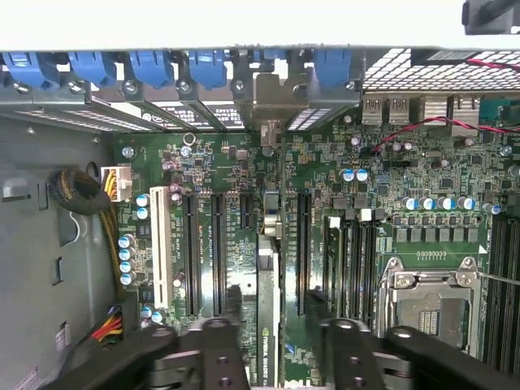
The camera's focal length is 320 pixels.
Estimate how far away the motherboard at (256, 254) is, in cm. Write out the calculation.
Physical size ≈ 26.9 cm
Opposite edges: (122, 262), (490, 241)
Size in pixels = sqrt((490 - 122)^2 + (262 - 241)^2) = 369 px
Depth = focal length * physical size / size in pixels = 320 * 26.9 / 369 = 23.3 cm
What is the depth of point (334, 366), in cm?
8.0
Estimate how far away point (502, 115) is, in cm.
22.2
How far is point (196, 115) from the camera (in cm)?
16.3
